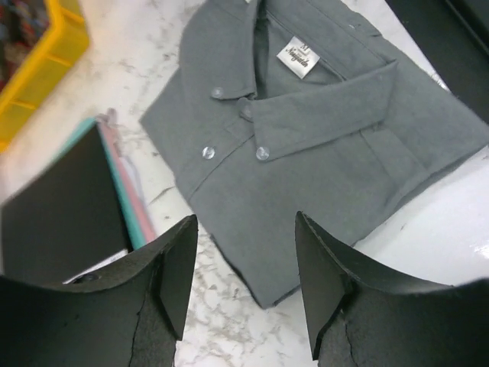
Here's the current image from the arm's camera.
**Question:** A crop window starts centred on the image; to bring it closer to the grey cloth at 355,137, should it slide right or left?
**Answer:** right

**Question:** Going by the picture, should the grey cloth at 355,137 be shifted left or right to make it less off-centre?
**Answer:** left

